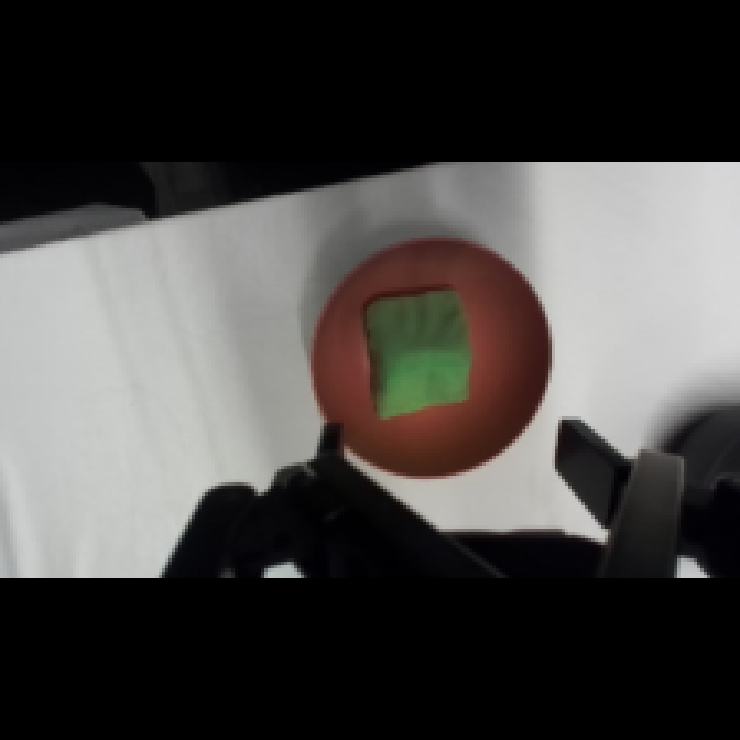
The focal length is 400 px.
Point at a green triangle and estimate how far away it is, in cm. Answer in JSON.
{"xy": [417, 351], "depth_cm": 30.1}
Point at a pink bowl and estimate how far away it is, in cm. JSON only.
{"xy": [503, 315], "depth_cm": 31.2}
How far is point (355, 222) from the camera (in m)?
0.315
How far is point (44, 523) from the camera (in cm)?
34.2
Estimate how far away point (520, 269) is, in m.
0.335
